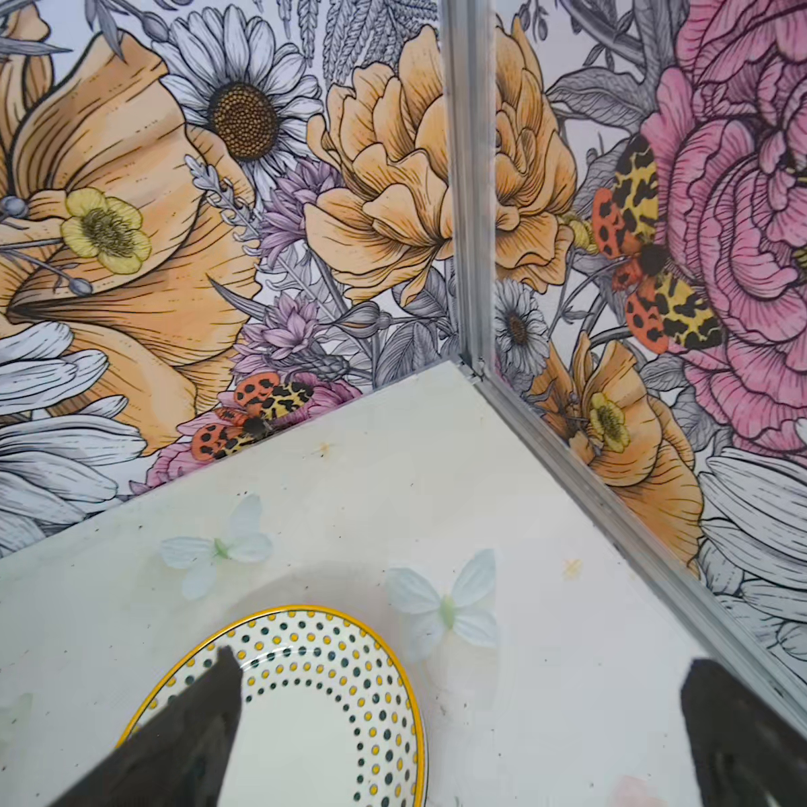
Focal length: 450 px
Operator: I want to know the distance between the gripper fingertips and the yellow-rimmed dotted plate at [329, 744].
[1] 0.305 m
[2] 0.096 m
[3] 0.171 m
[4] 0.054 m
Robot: 1
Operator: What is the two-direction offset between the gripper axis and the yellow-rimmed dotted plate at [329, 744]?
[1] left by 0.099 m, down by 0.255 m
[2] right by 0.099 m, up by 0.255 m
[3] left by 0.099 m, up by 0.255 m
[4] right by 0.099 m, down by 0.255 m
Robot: 1
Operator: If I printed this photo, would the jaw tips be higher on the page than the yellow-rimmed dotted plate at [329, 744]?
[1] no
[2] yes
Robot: 2
